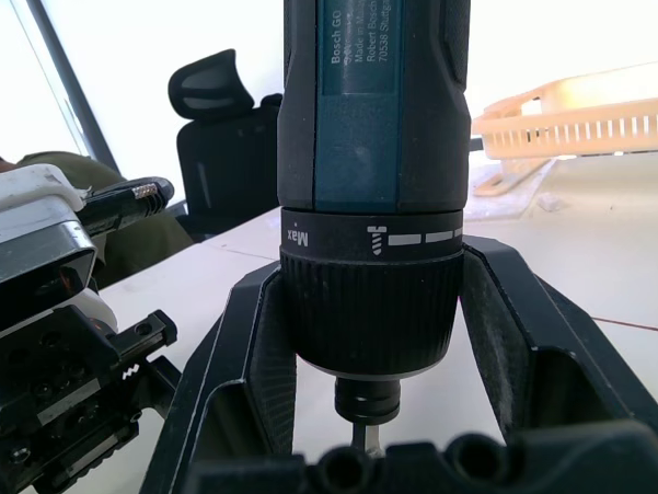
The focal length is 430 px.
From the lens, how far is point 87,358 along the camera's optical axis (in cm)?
13.9

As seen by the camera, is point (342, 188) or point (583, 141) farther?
point (583, 141)

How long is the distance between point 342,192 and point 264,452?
4.4 cm

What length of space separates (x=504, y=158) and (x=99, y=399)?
0.421 meters

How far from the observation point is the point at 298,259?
81mm

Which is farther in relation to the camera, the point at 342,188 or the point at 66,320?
the point at 66,320

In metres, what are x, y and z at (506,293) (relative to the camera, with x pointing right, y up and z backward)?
(0.029, -0.007, -0.070)

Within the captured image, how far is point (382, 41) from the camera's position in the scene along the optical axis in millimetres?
69

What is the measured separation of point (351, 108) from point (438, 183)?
0.77 inches

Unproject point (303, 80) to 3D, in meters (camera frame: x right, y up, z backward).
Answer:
(-0.004, 0.029, -0.075)

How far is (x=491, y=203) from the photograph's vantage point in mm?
473

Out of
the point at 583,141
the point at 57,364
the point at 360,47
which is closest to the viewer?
the point at 360,47

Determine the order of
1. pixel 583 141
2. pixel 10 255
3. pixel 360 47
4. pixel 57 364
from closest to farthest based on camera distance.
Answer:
pixel 360 47
pixel 10 255
pixel 57 364
pixel 583 141

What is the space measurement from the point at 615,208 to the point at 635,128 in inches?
3.18

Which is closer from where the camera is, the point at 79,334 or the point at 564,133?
the point at 79,334

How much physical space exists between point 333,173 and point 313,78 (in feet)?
0.055

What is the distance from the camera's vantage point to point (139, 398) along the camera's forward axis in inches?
6.31

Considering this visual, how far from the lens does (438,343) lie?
8.6 centimetres

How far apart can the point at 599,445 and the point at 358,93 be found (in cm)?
5.9

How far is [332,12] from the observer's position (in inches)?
2.75

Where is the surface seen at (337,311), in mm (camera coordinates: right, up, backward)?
(2, -12, -79)

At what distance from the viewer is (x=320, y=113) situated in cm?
7.4

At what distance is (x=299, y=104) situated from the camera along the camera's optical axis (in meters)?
0.076
